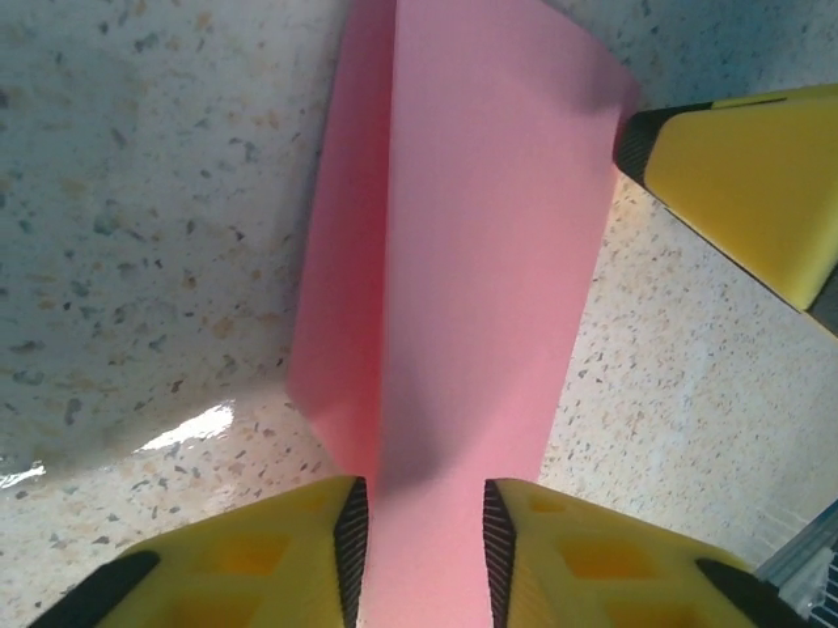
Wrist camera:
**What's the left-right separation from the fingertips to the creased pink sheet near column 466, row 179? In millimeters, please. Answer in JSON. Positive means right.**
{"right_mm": 9}

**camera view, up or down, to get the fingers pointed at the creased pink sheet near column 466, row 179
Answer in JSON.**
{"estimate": "up"}

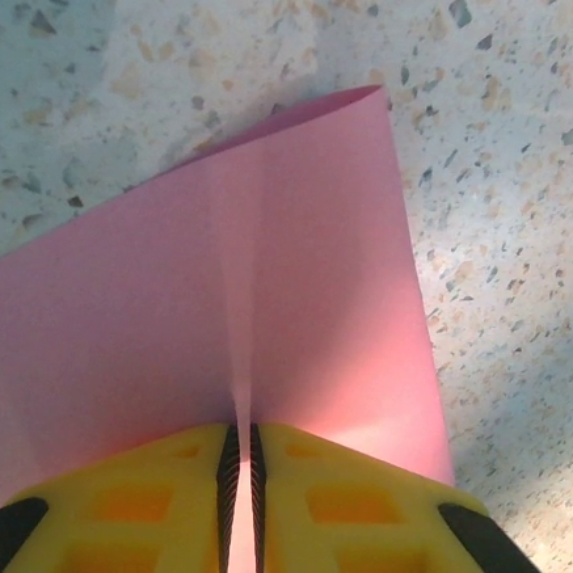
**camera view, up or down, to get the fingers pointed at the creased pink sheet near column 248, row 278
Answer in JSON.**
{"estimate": "up"}

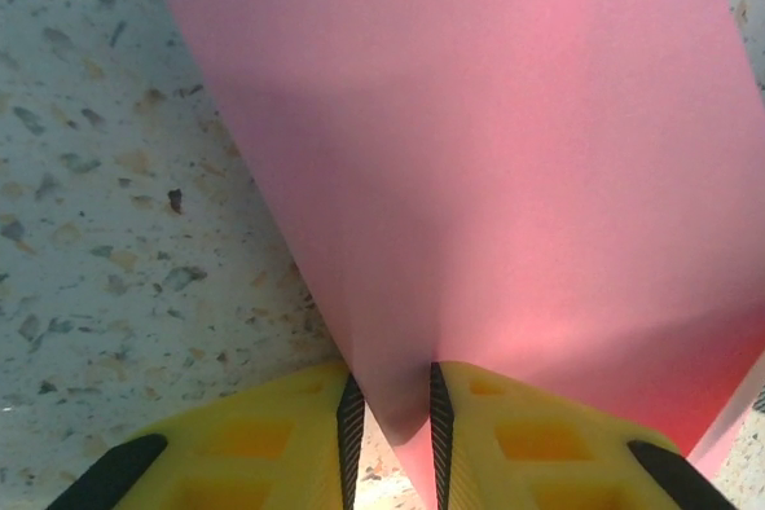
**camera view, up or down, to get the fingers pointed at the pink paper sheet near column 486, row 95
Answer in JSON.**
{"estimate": "up"}

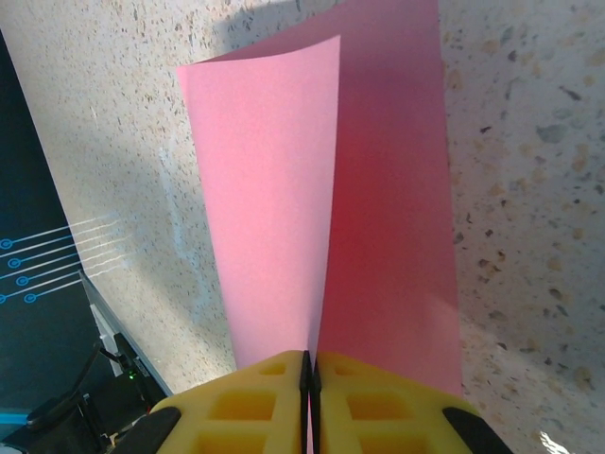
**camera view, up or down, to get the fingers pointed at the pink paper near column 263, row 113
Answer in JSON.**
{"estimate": "up"}

